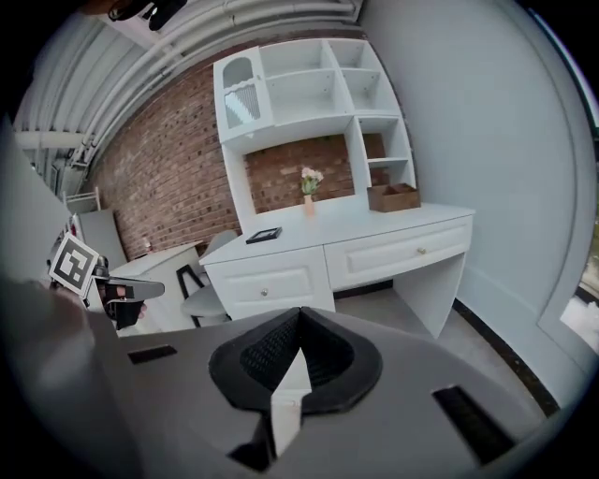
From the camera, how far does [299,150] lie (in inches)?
34.92

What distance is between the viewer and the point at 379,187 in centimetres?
60.7

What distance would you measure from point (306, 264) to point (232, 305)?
0.314m

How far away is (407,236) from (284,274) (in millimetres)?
378

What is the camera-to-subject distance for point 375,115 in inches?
21.66

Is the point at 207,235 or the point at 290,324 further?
the point at 207,235

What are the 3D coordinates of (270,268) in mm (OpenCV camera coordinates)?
(-88, 85, 395)

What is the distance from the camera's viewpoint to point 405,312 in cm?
80.1

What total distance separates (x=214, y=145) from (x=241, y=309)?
3.780 ft

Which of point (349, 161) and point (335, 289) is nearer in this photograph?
point (335, 289)

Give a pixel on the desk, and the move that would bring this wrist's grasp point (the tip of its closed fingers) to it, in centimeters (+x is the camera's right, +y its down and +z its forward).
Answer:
(374, 224), offset (24.3, -9.6, 31.4)

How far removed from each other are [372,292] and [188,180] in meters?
1.822

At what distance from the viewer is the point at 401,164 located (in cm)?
67.5

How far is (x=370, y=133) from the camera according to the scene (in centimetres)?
76.1

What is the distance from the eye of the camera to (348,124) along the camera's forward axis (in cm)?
66.3

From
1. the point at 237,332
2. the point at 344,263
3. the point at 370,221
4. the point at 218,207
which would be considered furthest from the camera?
the point at 218,207

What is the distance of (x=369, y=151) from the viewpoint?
2.645 feet

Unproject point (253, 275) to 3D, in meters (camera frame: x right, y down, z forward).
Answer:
(-0.143, 0.112, 0.407)
